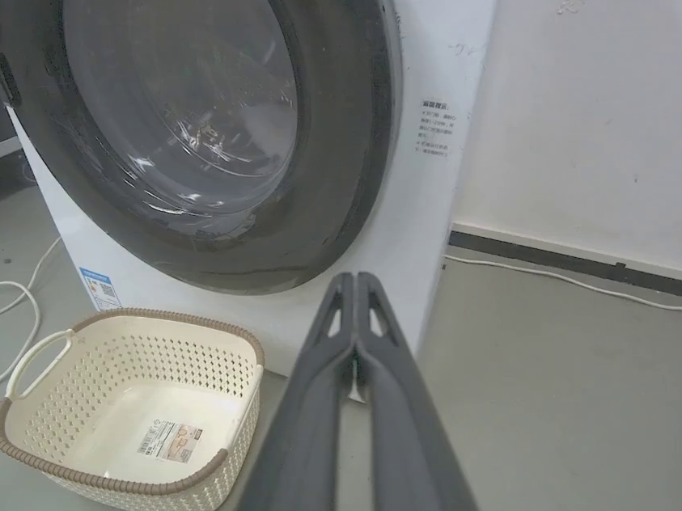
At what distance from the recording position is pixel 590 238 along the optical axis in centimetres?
87.4

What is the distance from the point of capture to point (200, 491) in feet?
1.407

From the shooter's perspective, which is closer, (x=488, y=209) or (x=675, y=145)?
(x=675, y=145)

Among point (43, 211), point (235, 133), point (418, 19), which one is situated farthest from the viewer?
point (43, 211)

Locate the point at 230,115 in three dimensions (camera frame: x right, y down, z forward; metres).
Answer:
(-0.130, -0.165, 0.468)

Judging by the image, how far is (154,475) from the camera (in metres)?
0.543

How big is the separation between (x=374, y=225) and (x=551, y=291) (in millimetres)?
654

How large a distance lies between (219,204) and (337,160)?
0.220 m

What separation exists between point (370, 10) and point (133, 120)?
1.235ft

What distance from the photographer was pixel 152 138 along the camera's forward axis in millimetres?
529

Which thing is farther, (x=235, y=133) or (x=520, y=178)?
(x=520, y=178)

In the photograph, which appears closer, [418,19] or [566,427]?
[418,19]

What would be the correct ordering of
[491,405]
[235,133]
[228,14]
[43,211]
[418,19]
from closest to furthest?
[418,19] → [228,14] → [235,133] → [491,405] → [43,211]

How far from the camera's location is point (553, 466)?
57.4cm

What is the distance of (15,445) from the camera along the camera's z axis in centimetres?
45.4

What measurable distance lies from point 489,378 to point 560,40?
627 mm

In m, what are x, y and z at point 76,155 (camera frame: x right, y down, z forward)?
(-0.334, -0.126, 0.496)

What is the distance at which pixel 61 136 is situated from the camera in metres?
0.487

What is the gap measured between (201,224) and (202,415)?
32.5 centimetres

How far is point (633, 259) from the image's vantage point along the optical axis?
86.4cm

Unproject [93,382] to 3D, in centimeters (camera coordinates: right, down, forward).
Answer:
(-38.4, 19.8, 60.4)

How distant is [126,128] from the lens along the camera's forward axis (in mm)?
515

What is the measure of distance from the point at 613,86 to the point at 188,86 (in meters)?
0.735
